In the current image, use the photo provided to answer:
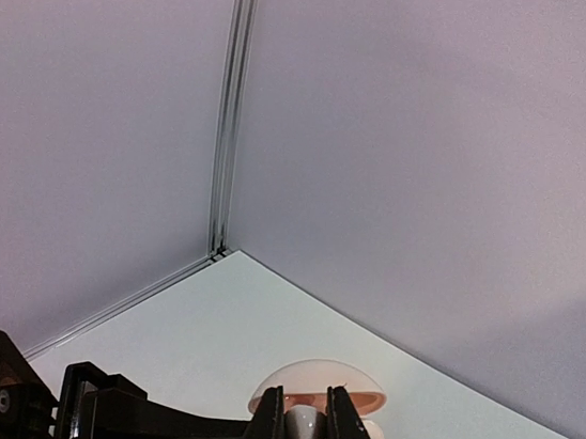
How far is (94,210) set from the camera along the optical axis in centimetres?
55.4

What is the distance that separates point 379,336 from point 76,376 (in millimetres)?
610

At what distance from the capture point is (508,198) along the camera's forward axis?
452 millimetres

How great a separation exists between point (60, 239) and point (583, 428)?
992mm

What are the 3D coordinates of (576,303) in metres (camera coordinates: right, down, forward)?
(0.427, 0.129, 0.425)

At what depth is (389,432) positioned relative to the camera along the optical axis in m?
0.49

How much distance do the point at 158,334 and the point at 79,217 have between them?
0.24 m

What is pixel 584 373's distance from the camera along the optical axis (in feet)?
1.43

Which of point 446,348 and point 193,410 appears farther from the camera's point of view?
point 446,348

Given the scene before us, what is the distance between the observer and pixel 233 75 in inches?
25.74

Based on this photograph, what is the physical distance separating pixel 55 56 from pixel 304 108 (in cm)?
40.7

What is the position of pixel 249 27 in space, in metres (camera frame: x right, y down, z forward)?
(-0.082, -0.356, 0.610)

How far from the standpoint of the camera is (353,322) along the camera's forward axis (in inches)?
27.27

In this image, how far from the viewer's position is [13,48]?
1.085ft

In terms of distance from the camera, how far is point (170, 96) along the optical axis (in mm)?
581

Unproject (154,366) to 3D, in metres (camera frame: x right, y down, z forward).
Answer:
(-0.222, 0.236, 0.524)

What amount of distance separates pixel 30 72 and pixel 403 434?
0.75m

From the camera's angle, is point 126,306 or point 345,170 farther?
point 126,306

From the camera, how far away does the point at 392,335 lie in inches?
25.68

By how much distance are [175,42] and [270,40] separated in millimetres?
168

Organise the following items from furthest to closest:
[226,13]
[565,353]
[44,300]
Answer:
[226,13]
[44,300]
[565,353]

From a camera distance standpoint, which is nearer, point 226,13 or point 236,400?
point 236,400

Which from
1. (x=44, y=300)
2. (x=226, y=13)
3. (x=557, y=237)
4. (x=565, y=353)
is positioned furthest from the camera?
(x=226, y=13)
